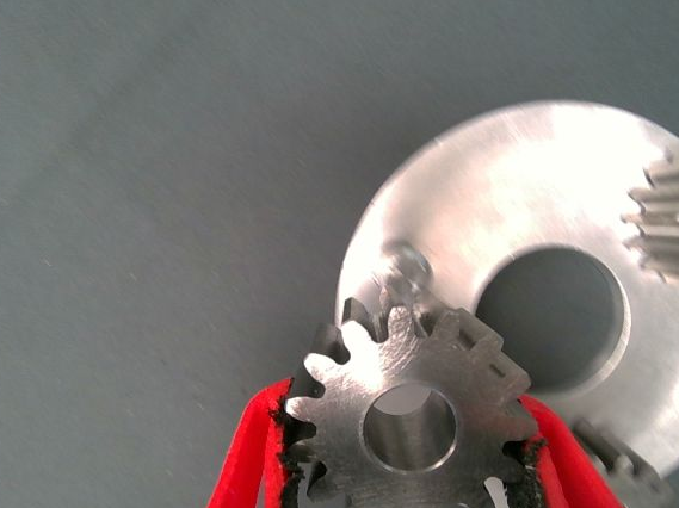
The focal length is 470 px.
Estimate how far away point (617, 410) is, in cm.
15.1
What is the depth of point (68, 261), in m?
0.146
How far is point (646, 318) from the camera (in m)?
0.145
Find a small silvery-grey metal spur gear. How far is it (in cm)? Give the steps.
Location: (423, 462)
Opposite edges: (289, 412), (528, 436)
Apparent span = sqrt((528 - 289)^2 + (436 - 412)^2) = 240 px
Real span ≈ 3.9 cm
Distance from the camera = focal length * real span / apparent span = 470 * 3.9 / 240 = 7.6 cm
